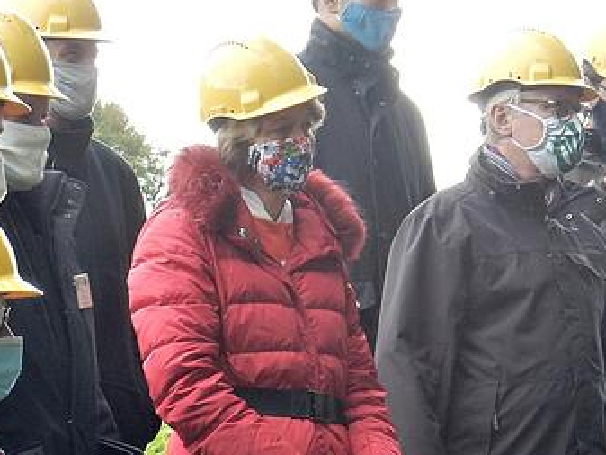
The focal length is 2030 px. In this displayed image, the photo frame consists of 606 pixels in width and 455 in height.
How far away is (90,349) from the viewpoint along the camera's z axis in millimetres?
5217

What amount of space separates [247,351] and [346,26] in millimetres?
2146

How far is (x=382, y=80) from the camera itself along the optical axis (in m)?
7.04

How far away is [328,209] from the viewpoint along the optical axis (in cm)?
559

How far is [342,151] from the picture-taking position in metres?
6.85

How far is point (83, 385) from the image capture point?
511 centimetres

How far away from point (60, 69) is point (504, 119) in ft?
4.64

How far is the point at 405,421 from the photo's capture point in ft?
18.7

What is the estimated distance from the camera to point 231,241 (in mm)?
5271

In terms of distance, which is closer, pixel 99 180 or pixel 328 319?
pixel 328 319

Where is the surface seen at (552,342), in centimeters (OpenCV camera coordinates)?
(72, 33, 579)

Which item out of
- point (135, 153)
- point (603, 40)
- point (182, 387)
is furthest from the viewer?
point (135, 153)

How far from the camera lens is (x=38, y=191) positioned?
17.3ft

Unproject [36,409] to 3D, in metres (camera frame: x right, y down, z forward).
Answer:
(-0.64, 0.44, 4.94)

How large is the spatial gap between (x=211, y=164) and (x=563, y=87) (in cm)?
139

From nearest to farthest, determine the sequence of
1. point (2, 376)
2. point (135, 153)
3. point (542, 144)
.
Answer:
point (2, 376)
point (542, 144)
point (135, 153)

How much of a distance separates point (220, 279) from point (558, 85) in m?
1.52

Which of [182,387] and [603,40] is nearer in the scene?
[182,387]

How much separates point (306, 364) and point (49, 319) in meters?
0.66

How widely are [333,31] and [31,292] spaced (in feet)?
10.4

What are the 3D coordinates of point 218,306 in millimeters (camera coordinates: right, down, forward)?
(-215, 201, 5175)

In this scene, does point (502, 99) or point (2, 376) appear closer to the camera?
point (2, 376)

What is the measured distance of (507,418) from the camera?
5750 mm
